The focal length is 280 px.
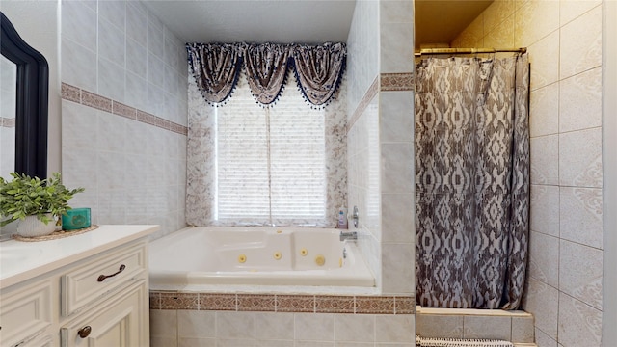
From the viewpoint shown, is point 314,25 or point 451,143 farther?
point 314,25

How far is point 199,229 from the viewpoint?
2.51 metres

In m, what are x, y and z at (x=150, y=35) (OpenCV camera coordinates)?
(-1.18, -1.04, 2.10)

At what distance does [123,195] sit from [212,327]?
1.02m

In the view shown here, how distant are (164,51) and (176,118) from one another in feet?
1.75

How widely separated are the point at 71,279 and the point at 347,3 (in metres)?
2.16

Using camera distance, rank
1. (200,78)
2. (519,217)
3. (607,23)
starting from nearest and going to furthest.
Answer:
(607,23), (519,217), (200,78)

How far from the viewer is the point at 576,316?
1.33 m

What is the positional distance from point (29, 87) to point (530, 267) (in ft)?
8.82

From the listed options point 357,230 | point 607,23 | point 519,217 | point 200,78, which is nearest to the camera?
point 607,23

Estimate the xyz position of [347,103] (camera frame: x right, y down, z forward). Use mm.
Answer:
(358, -640, 2557)

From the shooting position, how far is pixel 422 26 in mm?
2438

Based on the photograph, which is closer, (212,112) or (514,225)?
(514,225)

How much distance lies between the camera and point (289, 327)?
1385 mm

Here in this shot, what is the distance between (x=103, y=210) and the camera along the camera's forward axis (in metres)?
1.62

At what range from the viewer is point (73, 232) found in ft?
3.63

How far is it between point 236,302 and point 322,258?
1.12 meters

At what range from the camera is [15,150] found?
1160mm

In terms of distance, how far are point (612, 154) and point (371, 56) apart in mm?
1142

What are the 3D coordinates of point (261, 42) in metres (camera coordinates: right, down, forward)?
(-0.43, -1.19, 2.55)

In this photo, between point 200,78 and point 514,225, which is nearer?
point 514,225

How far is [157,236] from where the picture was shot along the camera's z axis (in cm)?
215

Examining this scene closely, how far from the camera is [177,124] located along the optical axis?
2449mm
